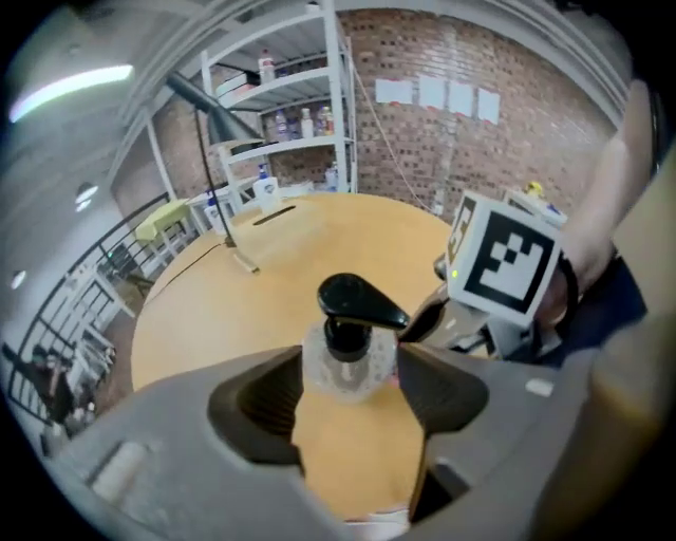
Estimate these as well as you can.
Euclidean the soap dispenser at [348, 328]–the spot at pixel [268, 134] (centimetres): 184.9
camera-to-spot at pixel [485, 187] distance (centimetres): 111.1
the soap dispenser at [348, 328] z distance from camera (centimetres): 8.0
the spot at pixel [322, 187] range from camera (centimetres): 121.4
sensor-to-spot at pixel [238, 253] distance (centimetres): 37.4
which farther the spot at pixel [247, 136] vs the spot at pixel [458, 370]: spot at pixel [247, 136]
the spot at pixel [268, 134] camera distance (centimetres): 116.4
